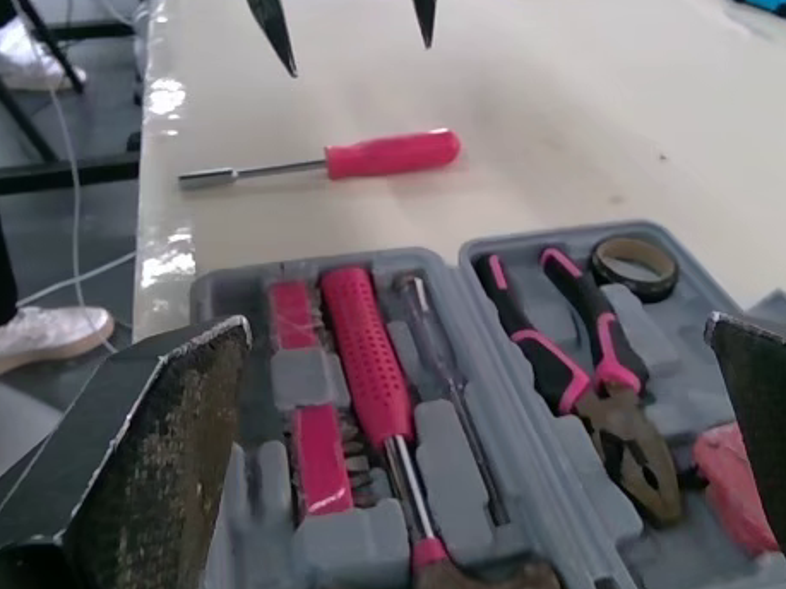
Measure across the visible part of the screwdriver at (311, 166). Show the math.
Physical size ≈ 17.4 cm
Endpoints: (180, 185), (460, 145)
Size in pixels = √((460 − 180)² + (185 − 145)²) = 283 px
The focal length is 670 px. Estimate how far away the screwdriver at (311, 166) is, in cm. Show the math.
Distance from the camera = focal length × physical size ÷ size in pixels = 670 × 17.4 ÷ 283 = 41.2 cm
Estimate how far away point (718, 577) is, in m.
0.220
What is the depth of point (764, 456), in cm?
8.6
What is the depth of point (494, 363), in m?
0.279
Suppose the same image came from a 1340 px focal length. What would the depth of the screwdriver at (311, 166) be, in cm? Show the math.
Distance from the camera = focal length × physical size ÷ size in pixels = 1340 × 17.4 ÷ 283 = 82.4 cm
